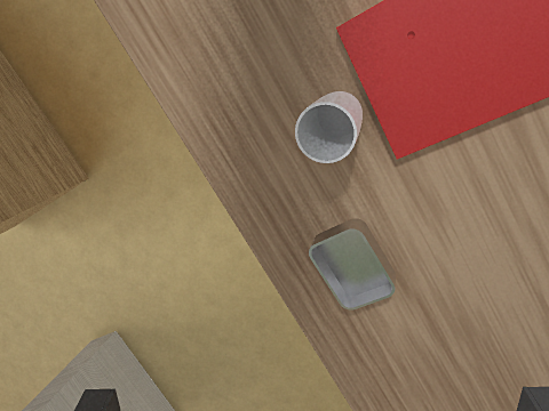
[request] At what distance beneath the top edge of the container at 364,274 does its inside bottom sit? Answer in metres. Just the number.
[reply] 0.02
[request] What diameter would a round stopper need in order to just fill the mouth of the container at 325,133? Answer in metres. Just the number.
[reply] 0.04
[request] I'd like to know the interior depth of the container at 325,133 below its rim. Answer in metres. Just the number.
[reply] 0.06
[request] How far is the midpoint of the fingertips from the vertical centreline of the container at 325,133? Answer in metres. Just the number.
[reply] 0.04
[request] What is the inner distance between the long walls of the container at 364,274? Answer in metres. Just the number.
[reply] 0.05
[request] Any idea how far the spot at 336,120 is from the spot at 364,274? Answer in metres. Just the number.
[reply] 0.14
